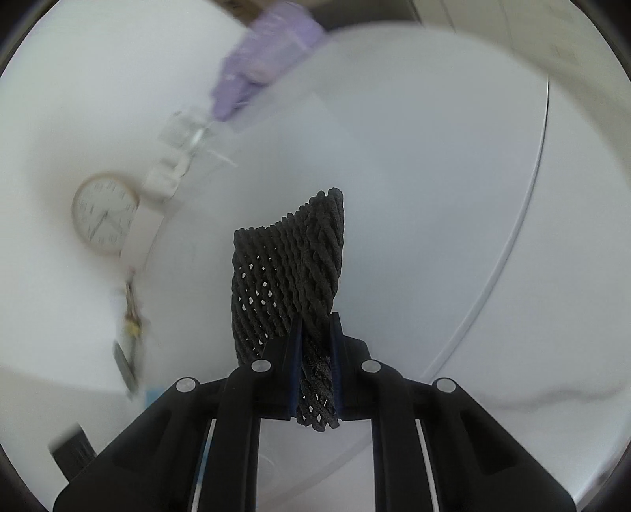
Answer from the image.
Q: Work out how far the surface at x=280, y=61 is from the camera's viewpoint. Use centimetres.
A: 38.0 cm.
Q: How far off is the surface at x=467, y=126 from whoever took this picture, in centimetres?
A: 15.1 cm.
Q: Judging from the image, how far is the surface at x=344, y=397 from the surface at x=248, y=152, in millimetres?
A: 357 mm.
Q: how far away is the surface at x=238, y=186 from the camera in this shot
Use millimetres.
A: 319 mm.
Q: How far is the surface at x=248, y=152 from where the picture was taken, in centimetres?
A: 33.6 cm.
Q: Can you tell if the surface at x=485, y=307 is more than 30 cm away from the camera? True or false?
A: False.
